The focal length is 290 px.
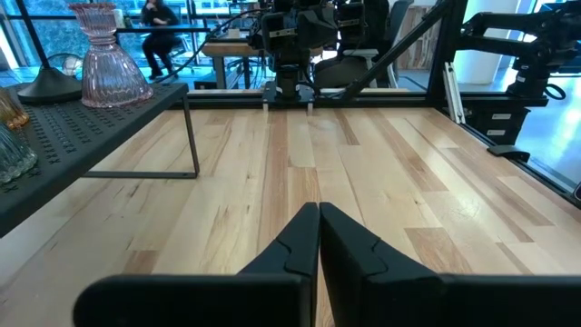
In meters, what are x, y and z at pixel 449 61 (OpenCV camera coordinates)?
(0.370, -0.249, 0.686)

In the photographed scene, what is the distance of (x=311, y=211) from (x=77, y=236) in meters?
0.352

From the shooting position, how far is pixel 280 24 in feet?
1.755

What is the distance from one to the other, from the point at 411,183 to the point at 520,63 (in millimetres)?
576

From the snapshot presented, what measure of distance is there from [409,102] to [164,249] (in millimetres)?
663

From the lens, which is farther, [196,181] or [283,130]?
[283,130]

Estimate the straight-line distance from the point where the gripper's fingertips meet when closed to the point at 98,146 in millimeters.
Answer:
192

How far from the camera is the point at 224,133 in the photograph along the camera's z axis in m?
0.598

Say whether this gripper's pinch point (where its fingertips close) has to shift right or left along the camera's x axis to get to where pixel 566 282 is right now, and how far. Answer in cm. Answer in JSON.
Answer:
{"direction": "right", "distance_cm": 2.3}

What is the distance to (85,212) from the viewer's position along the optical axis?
37.3 centimetres

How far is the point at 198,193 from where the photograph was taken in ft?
1.346

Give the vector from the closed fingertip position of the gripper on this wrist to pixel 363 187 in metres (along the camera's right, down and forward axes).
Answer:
(0.093, 0.011, 0.317)

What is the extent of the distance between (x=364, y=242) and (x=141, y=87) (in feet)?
1.048

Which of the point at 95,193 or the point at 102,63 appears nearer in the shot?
the point at 102,63

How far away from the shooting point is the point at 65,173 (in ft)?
0.612

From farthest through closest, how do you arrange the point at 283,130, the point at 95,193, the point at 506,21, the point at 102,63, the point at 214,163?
1. the point at 506,21
2. the point at 283,130
3. the point at 214,163
4. the point at 95,193
5. the point at 102,63

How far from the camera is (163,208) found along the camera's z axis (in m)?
0.380

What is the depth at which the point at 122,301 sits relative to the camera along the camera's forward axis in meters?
0.036

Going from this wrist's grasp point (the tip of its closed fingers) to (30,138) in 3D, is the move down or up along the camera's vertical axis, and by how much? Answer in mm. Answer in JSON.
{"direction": "up", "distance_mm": 42}

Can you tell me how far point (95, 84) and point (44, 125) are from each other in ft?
0.208

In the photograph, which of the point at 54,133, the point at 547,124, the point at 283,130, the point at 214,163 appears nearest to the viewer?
the point at 54,133

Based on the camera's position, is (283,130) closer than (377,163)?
No

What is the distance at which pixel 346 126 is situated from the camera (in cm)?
63.8

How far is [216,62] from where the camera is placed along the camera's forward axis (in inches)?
77.42

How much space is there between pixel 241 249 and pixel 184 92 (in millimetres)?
216

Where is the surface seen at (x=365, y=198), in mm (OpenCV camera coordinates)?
(100, 43, 404)

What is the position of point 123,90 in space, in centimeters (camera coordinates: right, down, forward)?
(-17.4, -7.9, 29.9)
